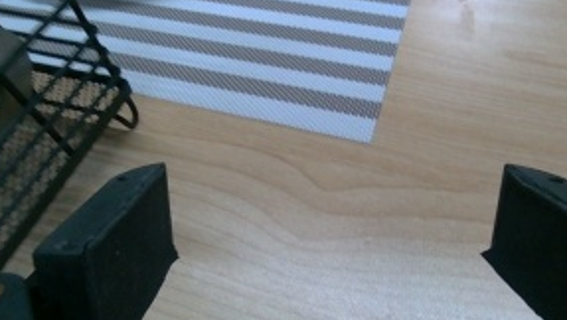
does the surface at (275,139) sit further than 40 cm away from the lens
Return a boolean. false
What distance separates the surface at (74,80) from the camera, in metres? 0.240 m
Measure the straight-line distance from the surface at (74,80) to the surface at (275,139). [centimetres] 12.3 cm
